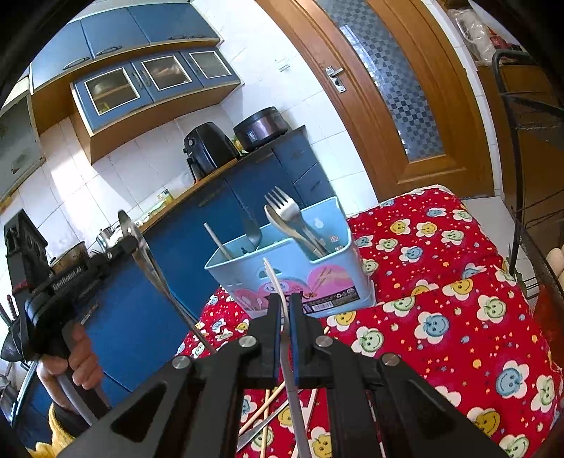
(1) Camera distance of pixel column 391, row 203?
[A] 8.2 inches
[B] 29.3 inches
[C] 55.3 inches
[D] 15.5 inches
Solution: [D]
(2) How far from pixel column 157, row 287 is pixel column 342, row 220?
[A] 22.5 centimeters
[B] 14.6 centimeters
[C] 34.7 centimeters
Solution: [A]
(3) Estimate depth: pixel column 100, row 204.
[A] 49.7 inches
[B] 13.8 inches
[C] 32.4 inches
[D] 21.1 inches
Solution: [C]
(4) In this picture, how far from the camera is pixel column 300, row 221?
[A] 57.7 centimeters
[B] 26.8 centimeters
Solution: [B]
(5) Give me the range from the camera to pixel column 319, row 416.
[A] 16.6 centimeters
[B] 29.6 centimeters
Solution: [A]
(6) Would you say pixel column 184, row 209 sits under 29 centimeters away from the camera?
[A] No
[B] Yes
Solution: [A]
